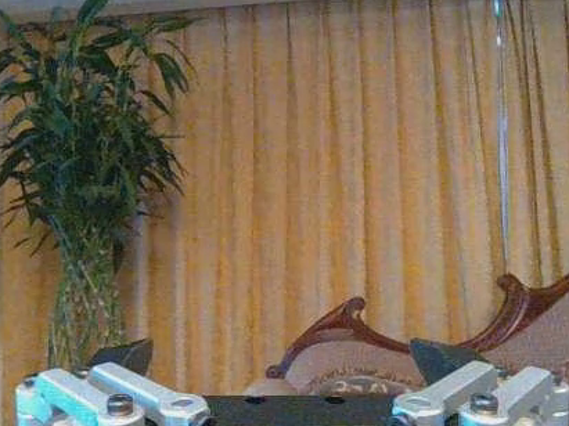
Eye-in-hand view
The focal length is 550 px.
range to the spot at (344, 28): 273.9 centimetres
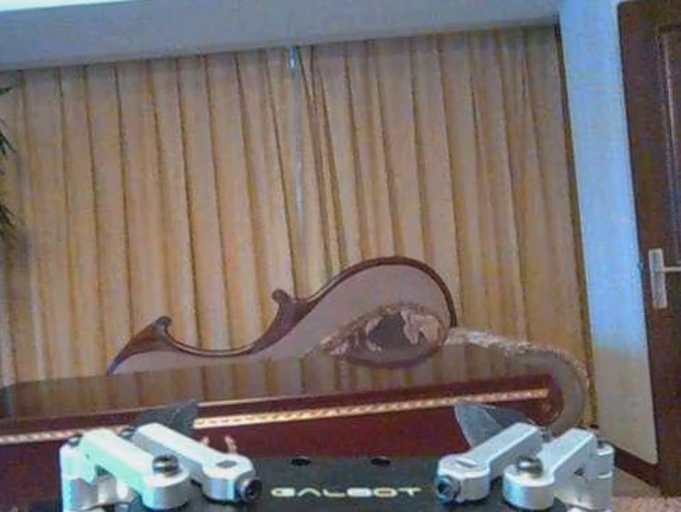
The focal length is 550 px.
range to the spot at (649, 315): 227.6 centimetres
